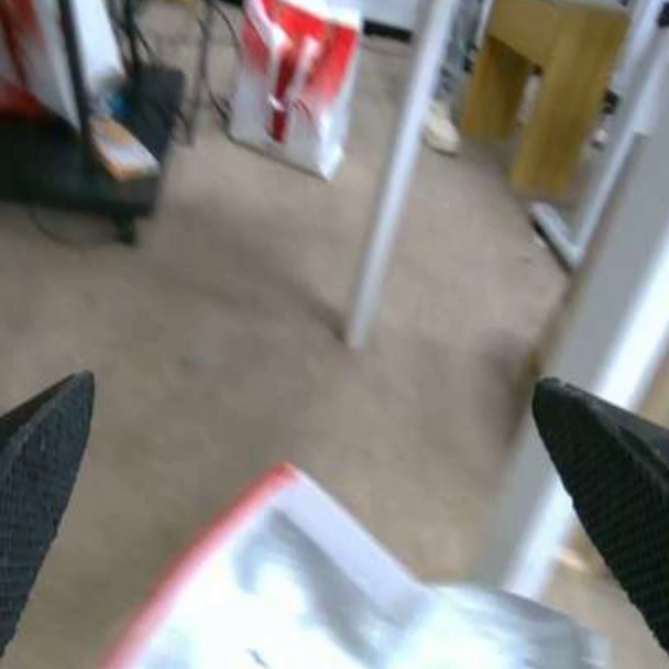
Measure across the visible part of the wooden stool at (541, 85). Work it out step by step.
Real span ≈ 41.3 cm
Endpoints: (474, 66), (600, 103)
Span in the image = √((600 - 474)² + (103 - 66)²) = 131 px
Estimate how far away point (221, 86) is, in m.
1.696
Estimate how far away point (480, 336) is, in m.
1.078
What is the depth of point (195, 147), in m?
1.363
